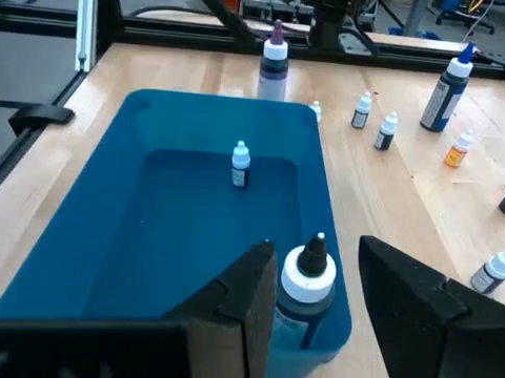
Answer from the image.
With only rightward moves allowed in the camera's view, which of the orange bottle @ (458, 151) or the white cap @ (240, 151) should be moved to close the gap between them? the white cap
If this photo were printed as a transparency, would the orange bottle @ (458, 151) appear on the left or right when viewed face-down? left
